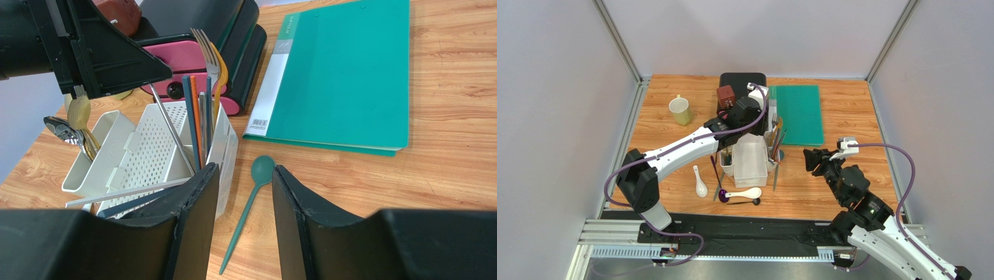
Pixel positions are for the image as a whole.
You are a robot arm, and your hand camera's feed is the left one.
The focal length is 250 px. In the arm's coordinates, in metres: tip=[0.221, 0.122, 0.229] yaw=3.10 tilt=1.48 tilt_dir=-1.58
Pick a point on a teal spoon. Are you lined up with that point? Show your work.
Teal spoon: at (247, 207)
Spot straight below the gripper: (300, 242)
Gap right in the image: about -0.070 m
Gap up in the image: about 0.053 m
Image right, in the arm's axes = (cos(yaw), sin(yaw)) = (cos(3.10), sin(3.10)) = (-0.999, 0.042)
Image up, in the arm's axes = (-sin(yaw), cos(yaw)) = (-0.042, -0.999)
Move = gap right * image right + gap up * image up = -0.070 * (-0.999, 0.042) + 0.053 * (-0.042, -0.999) = (0.068, -0.056) m
Goal = tip + move = (0.221, 0.122) + (0.068, -0.056) = (0.289, 0.066) m
Length of the move = sqrt(0.068^2 + (-0.056)^2) = 0.088 m
Lined up (within 0.02 m)? 0.088 >= 0.02, so no
